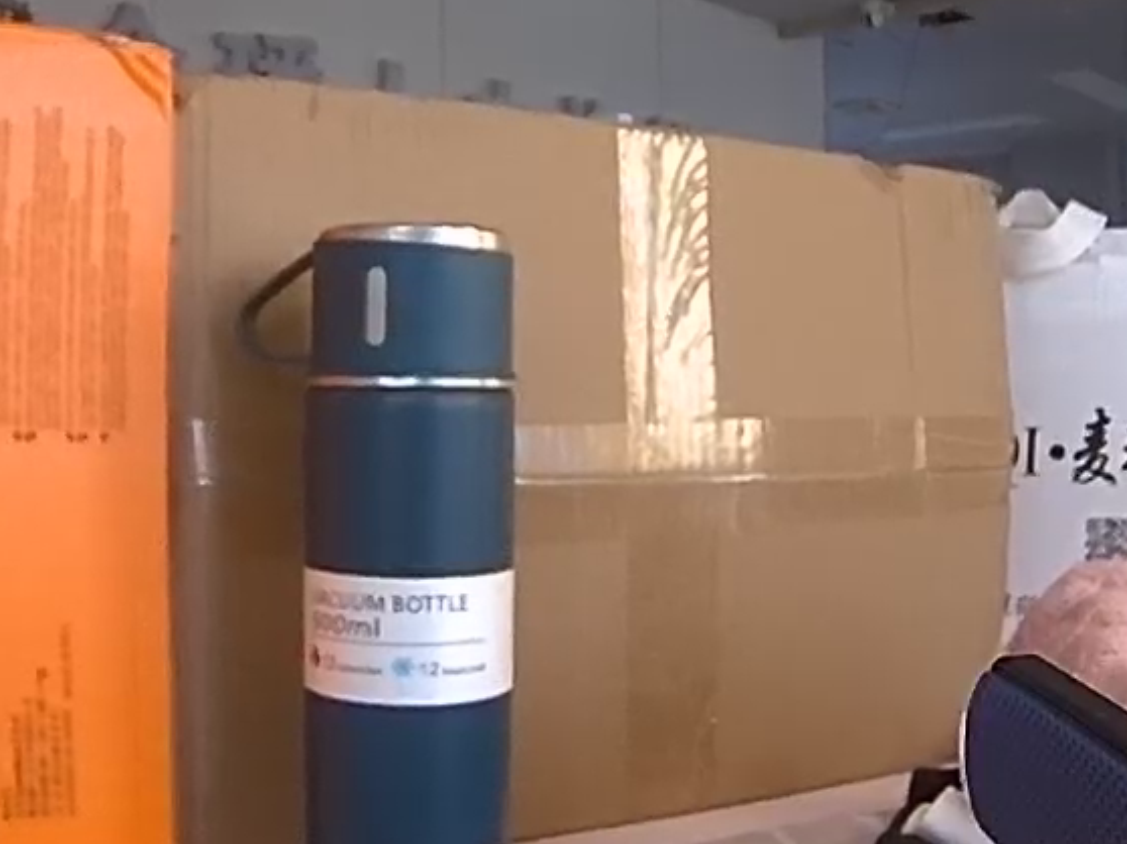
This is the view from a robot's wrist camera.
how long is the thing, the white label
No need to be exact. Write numbers in words.
Answer:
six centimetres
Measured side to side, is the white label larger than 2 centimetres?
Answer:
yep
Between the blue tube and the large taped brown cardboard box @ (760, 344), which is at greater depth?
Answer:
the large taped brown cardboard box
